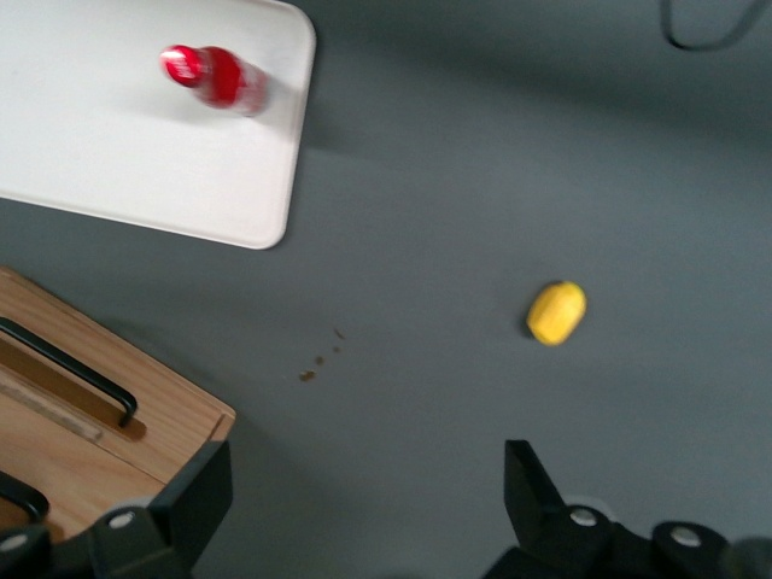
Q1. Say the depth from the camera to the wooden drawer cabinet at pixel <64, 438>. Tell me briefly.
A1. That's 44.6 centimeters.

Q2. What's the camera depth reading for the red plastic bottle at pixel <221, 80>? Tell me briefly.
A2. Looks like 39.0 centimeters.

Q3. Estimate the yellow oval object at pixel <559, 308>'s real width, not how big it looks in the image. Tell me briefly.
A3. I'd say 5.6 centimeters.

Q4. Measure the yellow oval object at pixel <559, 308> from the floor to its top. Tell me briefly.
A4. I'd say 4.3 centimeters.

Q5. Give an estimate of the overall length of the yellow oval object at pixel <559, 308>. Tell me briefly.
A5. 8.2 centimeters.

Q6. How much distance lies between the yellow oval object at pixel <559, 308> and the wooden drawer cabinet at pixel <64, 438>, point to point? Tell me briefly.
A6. It comes to 54.6 centimeters.

